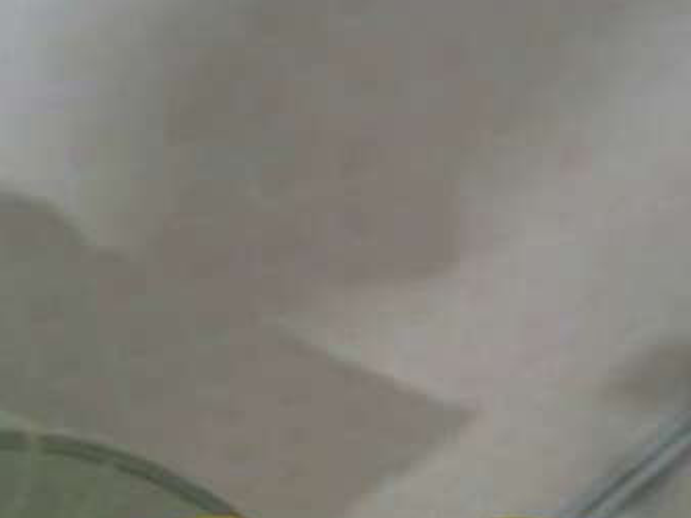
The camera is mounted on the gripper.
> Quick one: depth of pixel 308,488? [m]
0.654
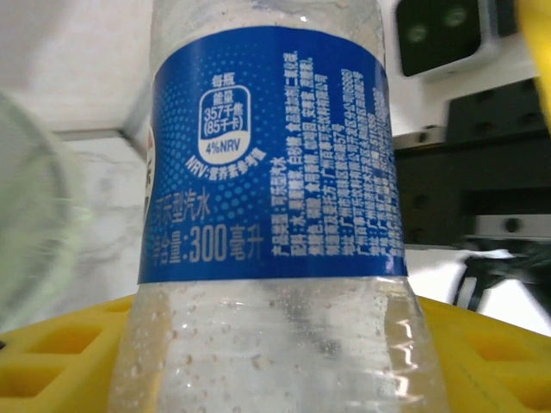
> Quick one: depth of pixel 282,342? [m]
0.046
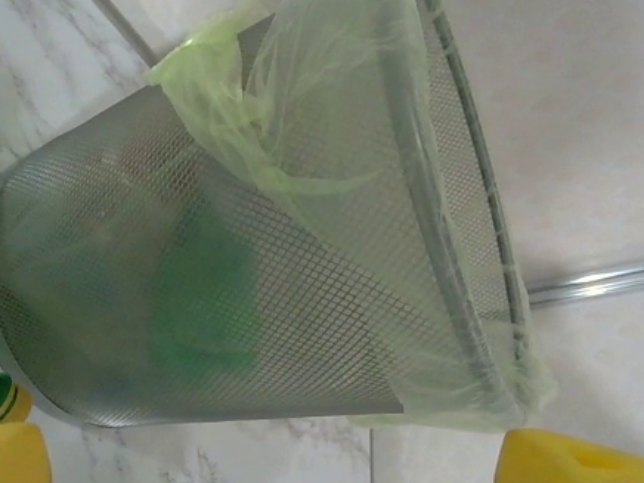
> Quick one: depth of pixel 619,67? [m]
0.605
